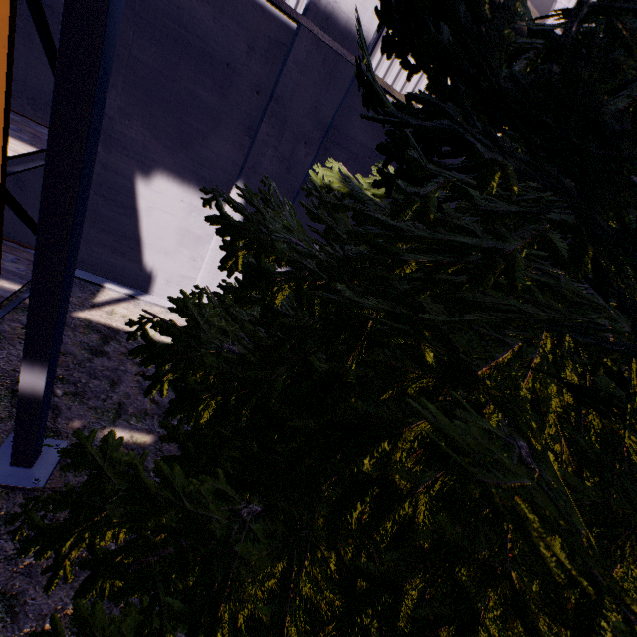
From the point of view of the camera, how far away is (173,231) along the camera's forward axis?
18.6 feet

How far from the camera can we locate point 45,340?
2.44 meters

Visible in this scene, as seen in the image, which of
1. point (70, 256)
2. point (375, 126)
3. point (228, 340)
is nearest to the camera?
point (70, 256)

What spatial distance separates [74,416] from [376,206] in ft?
14.0

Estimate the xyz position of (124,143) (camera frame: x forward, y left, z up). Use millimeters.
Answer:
(4844, 2944, 2656)

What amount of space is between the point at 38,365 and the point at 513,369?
331 cm

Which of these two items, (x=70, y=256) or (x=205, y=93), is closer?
(x=70, y=256)

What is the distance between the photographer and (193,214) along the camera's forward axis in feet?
18.2

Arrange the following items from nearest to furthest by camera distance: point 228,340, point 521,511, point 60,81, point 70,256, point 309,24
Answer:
point 521,511
point 60,81
point 70,256
point 228,340
point 309,24

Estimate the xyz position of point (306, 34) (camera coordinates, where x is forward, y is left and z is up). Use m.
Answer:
(4.26, 0.17, 3.80)

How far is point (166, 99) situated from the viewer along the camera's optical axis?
4.61 m

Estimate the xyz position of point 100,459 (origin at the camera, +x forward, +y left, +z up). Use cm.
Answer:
(281, 193, -124)

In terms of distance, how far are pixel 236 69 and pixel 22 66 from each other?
9.12 feet

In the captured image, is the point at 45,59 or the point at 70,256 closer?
the point at 70,256

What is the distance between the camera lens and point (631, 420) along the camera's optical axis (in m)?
1.76

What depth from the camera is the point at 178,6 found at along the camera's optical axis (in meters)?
4.10

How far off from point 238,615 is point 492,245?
6.10 ft

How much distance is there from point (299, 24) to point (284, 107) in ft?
3.14

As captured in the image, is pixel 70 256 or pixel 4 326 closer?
pixel 70 256

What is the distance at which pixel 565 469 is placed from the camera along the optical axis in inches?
55.6

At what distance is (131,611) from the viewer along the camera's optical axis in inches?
73.2

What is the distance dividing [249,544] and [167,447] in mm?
3201

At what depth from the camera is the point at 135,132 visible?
479 centimetres
